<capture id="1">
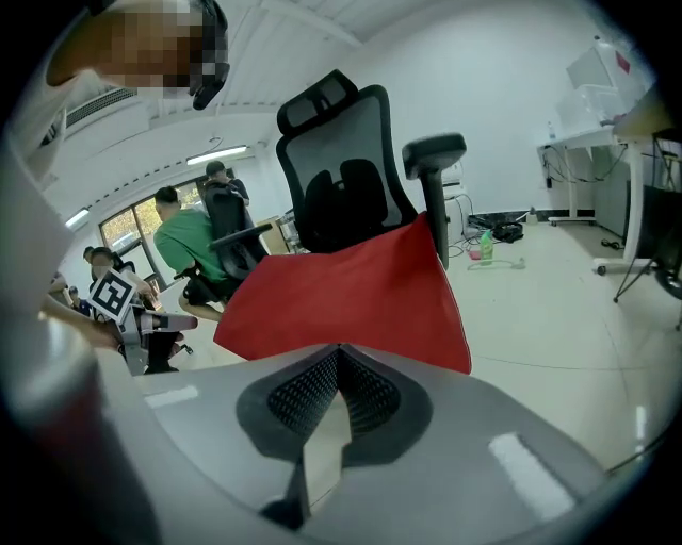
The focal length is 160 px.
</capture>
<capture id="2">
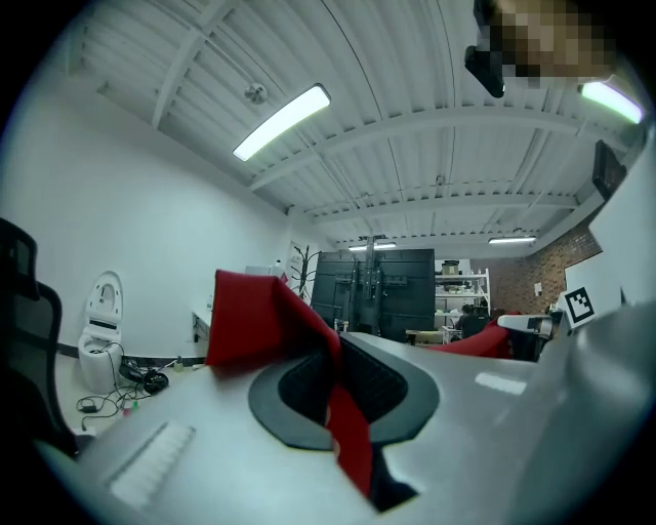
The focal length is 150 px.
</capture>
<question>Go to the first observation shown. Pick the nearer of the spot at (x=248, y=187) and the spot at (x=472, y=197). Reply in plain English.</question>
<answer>Looks like the spot at (x=472, y=197).</answer>
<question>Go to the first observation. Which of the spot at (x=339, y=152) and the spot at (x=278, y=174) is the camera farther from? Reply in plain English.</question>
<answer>Probably the spot at (x=278, y=174).</answer>
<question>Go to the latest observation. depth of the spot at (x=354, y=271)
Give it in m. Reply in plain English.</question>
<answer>The camera is 1.3 metres from the spot at (x=354, y=271).</answer>
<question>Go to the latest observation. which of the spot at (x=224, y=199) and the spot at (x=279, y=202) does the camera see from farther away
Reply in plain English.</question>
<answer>The spot at (x=279, y=202) is further away.</answer>
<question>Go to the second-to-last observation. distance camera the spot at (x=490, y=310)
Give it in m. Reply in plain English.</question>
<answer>The depth is 0.6 metres.</answer>
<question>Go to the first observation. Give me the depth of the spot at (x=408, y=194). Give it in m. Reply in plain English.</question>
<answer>Around 1.8 metres.</answer>
